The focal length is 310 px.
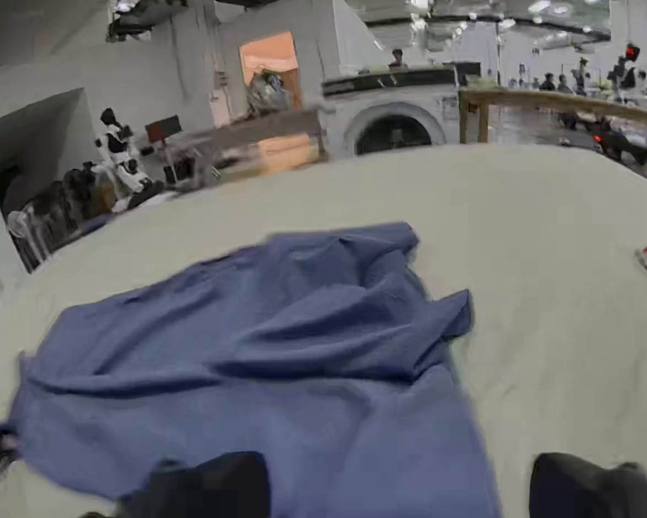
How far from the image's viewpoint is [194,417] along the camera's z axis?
222 millimetres

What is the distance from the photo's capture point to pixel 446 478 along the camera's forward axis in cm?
12.3

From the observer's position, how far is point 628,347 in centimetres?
15.9

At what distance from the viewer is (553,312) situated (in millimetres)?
219

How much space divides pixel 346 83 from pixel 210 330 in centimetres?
129.3

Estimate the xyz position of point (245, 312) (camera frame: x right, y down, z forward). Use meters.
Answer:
(-0.082, 0.052, 0.319)

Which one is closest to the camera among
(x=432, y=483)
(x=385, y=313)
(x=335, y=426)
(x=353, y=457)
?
(x=432, y=483)

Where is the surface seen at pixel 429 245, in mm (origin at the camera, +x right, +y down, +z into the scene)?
(125, -18, 363)

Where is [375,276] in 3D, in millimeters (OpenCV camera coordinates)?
(47, 15, 279)

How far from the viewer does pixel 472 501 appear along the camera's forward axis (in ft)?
0.36

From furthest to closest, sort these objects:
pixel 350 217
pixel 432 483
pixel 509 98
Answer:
1. pixel 509 98
2. pixel 350 217
3. pixel 432 483

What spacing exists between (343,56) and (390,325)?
22.609 feet

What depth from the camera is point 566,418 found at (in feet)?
0.45

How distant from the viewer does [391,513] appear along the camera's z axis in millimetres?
116

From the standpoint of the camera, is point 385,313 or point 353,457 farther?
point 385,313

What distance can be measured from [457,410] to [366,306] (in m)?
0.11

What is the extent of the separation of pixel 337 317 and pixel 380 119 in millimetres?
1303

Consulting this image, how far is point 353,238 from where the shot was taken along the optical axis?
30.4cm

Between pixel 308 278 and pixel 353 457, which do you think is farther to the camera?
pixel 308 278

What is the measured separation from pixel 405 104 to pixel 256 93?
831 mm

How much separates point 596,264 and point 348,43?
7.36 metres

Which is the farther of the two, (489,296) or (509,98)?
(509,98)

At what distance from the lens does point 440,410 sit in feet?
0.52
